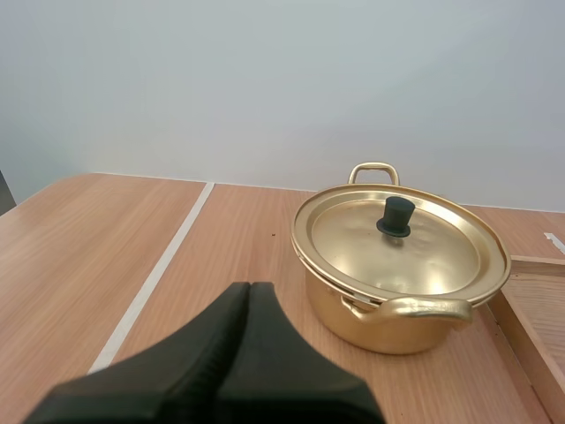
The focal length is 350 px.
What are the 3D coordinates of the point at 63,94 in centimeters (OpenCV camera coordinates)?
(-30.6, -15.7, 46.0)

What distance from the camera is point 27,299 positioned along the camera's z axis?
0.961 ft

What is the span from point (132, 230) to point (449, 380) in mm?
346

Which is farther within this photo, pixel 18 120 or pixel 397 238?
pixel 18 120

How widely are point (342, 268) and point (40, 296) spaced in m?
0.26

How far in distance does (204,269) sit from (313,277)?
126 millimetres

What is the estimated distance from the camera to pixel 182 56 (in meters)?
0.42

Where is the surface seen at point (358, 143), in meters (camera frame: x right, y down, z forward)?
(0.094, -0.090, 0.460)

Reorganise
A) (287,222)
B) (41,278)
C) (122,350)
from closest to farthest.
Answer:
(122,350) → (41,278) → (287,222)

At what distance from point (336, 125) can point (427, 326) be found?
295mm

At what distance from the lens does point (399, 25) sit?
0.39 meters

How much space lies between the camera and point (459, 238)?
285 mm

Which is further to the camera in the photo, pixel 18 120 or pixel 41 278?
pixel 18 120

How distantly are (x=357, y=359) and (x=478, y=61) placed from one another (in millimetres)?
360

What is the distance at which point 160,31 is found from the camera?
1.342 ft

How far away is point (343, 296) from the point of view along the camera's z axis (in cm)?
23.4

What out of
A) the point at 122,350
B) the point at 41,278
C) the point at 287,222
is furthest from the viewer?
the point at 287,222

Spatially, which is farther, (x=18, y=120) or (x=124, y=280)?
(x=18, y=120)

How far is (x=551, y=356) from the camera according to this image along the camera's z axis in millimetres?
244

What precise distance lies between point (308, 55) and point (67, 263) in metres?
0.35

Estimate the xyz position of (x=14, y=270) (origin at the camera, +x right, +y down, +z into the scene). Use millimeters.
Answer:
(-261, 57, 323)

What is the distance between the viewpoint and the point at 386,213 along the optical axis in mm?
276

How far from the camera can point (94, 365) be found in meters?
0.24
